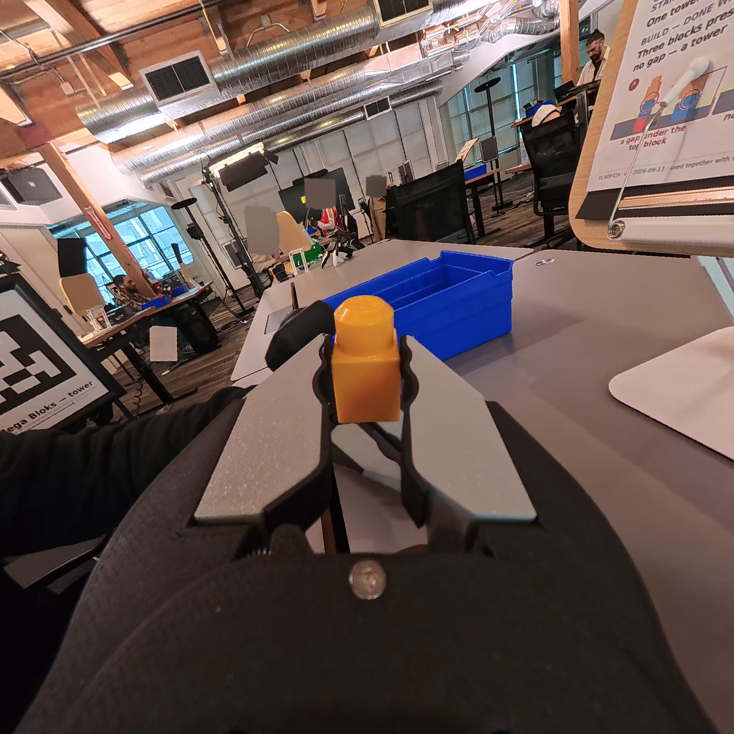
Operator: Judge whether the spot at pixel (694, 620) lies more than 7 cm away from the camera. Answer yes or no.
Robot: Yes
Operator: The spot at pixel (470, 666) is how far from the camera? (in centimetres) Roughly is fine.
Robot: Around 4 cm
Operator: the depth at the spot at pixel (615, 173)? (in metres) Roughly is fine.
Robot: Around 0.23 m
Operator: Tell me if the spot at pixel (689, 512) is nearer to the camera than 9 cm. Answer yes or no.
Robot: No
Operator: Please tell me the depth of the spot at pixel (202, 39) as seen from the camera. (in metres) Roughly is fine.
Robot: Around 3.69 m
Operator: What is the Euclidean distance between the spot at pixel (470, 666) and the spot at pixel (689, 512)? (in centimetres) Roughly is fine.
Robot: Around 24 cm
